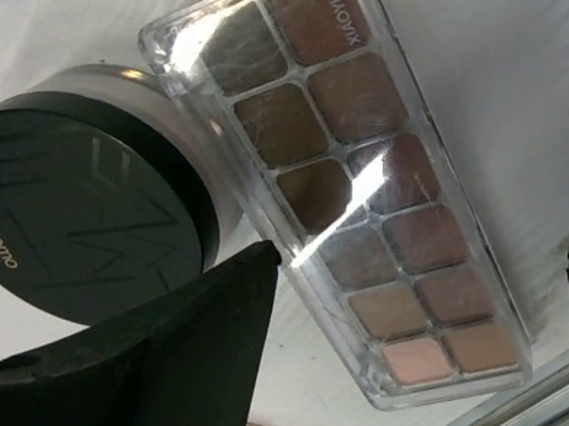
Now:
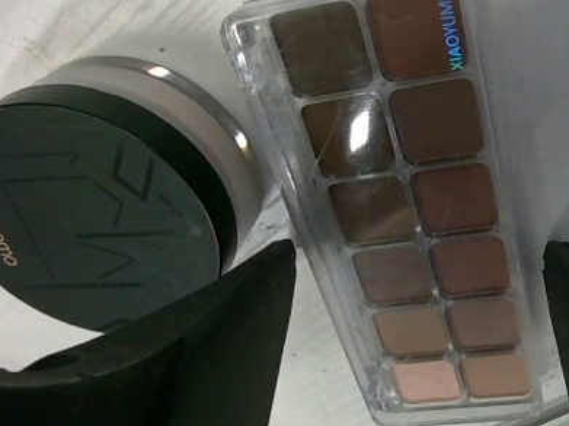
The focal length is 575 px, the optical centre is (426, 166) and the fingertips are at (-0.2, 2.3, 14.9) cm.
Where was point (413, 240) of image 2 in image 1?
[366, 219]
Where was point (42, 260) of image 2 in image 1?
[40, 261]
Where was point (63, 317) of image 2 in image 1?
[66, 315]
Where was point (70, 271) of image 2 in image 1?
[66, 269]
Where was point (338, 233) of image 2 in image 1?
[294, 220]
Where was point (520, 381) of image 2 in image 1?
[506, 351]
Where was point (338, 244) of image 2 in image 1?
[297, 232]
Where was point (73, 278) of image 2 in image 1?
[70, 276]
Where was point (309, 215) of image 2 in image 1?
[264, 206]
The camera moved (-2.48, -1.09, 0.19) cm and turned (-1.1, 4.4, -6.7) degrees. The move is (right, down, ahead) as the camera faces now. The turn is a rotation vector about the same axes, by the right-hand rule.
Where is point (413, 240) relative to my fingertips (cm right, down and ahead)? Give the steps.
In image 1: (366, 219)
Lens distortion: small
Corrected for the turn = (366, 219) rotated by (1.1, -4.4, 6.7) degrees = (316, 198)
Shift in x = 316 - 413 = -97 px
Pixels from centre = 316 - 426 = -110 px
Depth = (focal length × move right - pixels from centre × move ahead) / shift = (575 × (-2.48) - (-110) × 0.19) / (-97) = (-1426 - (-20.9)) / (-97) = -1405.1 / (-97) = 14.5 cm
Right of the camera = (x - centre x) × depth / focal length = (413 - 426) × 14.5 / 575 = -0.3 cm
Down from the camera = (y - centre y) × depth / focal length = (240 - 166) × 14.5 / 575 = 1.9 cm
Offset = (right, down, depth) - fingertips = (-0.3, 1.9, 14.5) - (-0.2, 2.3, 14.9) = (-0.1, -0.4, -0.4) cm
Between the fingers? yes
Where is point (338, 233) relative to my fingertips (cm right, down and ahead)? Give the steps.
In image 1: (294, 220)
Lens distortion: small
Corrected for the turn = (294, 220) rotated by (1.1, -4.4, 6.7) degrees = (242, 191)
Shift in x = 242 - 338 = -96 px
Pixels from centre = 242 - 426 = -184 px
Depth = (focal length × move right - pixels from centre × move ahead) / shift = (575 × (-2.48) - (-184) × 0.19) / (-96) = (-1426 - (-34.96)) / (-96) = -1391.04 / (-96) = 14.5 cm
Right of the camera = (x - centre x) × depth / focal length = (338 - 426) × 14.5 / 575 = -2.2 cm
Down from the camera = (y - centre y) × depth / focal length = (233 - 166) × 14.5 / 575 = 1.7 cm
Offset = (right, down, depth) - fingertips = (-2.2, 1.7, 14.5) - (-0.2, 2.3, 14.9) = (-2.0, -0.6, -0.4) cm
Between the fingers? maybe
